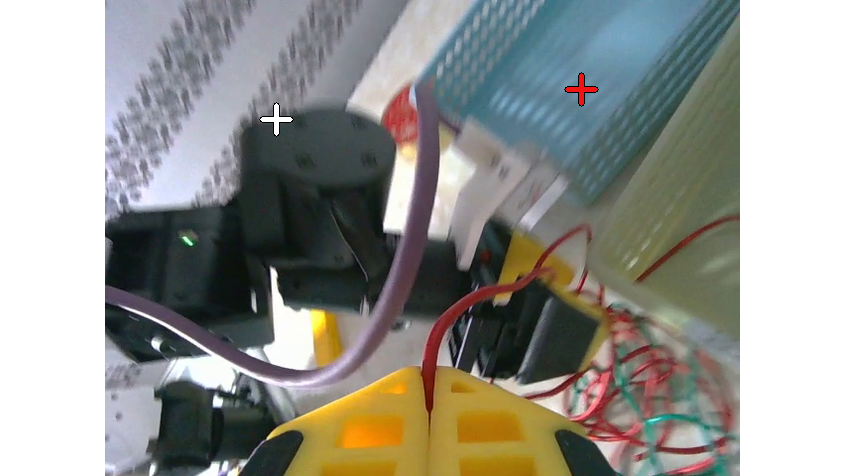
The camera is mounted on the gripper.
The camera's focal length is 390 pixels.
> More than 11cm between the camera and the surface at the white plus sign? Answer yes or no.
Yes
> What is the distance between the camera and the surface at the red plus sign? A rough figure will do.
37cm
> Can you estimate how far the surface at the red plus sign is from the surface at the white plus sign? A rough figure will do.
31cm
